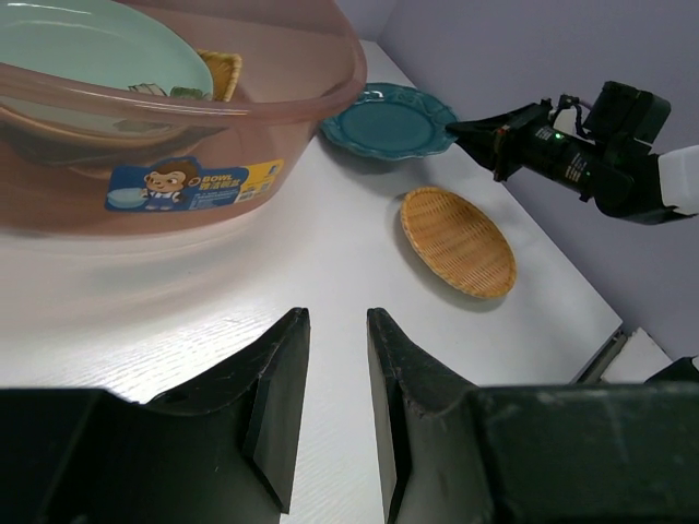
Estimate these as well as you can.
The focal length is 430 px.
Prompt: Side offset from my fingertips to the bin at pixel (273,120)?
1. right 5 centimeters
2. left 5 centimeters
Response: 2.

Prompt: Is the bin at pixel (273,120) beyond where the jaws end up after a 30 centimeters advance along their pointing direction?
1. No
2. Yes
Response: 1.

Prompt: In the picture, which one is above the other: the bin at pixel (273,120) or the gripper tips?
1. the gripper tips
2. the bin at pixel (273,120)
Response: 2.

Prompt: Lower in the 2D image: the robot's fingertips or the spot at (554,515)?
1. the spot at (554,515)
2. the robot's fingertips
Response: 1.

